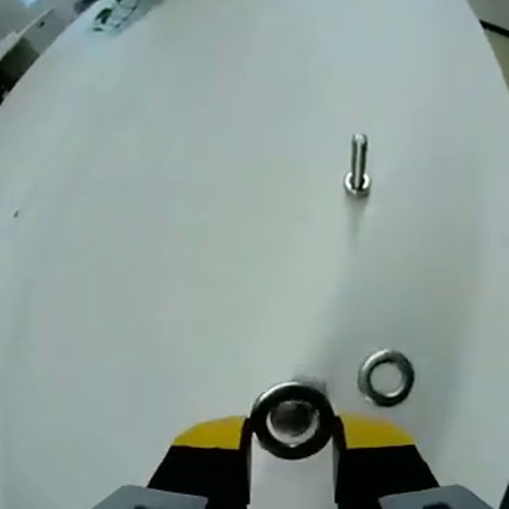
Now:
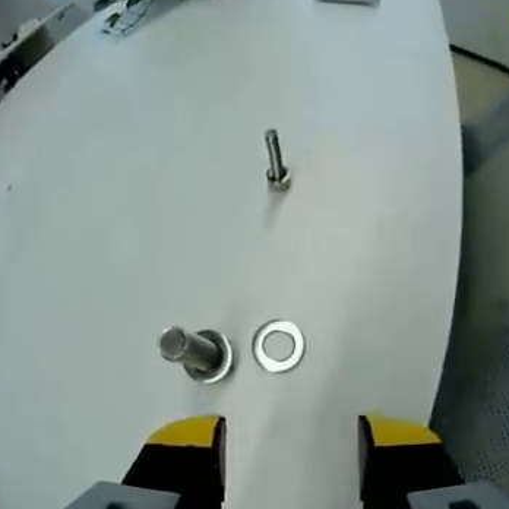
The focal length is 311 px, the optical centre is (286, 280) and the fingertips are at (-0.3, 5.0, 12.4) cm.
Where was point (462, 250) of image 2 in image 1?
out of view
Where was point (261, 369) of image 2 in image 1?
[366, 402]
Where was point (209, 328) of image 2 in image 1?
[304, 366]
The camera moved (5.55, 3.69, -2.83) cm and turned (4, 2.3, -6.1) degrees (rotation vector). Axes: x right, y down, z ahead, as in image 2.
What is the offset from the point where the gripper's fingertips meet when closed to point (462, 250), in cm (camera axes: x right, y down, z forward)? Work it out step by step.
In image 1: out of view, so can't triangulate
Estimated depth ≈ 23.7 cm
Right of the camera ≈ 15.3 cm
Down from the camera ≈ -2.6 cm
From the fingertips = (right, down, depth) − fingertips = (15.3, -2.6, 23.7) − (-0.3, 5.0, 12.4) = (15.6, -7.6, 11.3) cm
Would the fingertips close on that exact spot? no
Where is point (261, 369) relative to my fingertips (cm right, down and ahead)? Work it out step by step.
In image 1: (366, 402)
Lens distortion: too large to triangulate
Estimated depth ≈ 21.1 cm
Right of the camera ≈ -1.8 cm
Down from the camera ≈ 6.2 cm
From the fingertips = (right, down, depth) − fingertips = (-1.8, 6.2, 21.1) − (-0.3, 5.0, 12.4) = (-1.5, 1.2, 8.7) cm
Would the fingertips close on that exact spot? no
